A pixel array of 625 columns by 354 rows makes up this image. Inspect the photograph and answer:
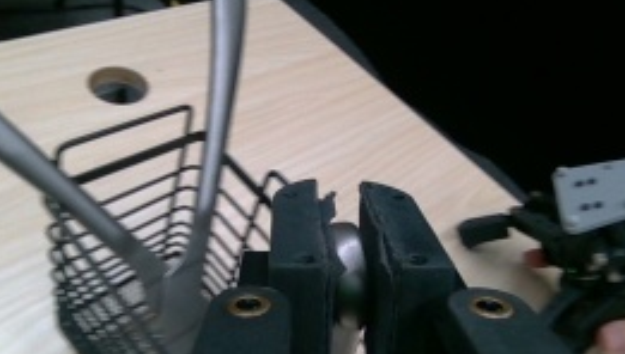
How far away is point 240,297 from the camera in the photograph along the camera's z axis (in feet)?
0.24

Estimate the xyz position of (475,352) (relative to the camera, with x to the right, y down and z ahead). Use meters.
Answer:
(0.020, 0.021, 0.063)

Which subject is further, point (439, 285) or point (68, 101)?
point (68, 101)

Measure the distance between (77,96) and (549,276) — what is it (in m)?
0.41

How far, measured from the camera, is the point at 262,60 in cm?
51.8

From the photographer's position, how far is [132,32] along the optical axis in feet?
1.60

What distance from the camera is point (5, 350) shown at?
0.892 ft

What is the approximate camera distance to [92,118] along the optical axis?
40.2cm

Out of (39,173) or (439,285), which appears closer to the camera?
(439,285)

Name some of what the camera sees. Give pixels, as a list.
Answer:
- metal utensil (343, 273)

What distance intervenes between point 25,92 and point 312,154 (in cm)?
23.3

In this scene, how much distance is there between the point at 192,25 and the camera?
1.724 ft

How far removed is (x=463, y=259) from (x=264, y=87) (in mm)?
236

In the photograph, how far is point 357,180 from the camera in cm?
44.4

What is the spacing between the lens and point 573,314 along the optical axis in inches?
13.11

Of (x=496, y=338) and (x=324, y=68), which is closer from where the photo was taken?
(x=496, y=338)

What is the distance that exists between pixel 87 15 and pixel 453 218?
4.466ft

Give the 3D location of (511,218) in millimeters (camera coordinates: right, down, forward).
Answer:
(154, 33, 406)
